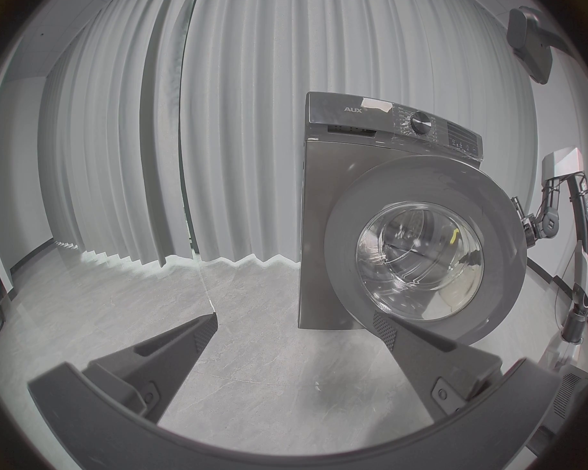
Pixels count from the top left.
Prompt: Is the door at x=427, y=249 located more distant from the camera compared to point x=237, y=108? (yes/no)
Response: no

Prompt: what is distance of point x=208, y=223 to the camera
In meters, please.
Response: about 1.023 m

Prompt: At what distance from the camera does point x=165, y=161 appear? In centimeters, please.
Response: about 78.1 cm

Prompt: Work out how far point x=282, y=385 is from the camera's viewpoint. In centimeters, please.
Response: about 46.5 cm

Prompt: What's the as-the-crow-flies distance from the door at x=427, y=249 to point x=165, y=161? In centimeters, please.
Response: about 135.3 cm

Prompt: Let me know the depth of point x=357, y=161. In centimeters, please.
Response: about 38.5 cm

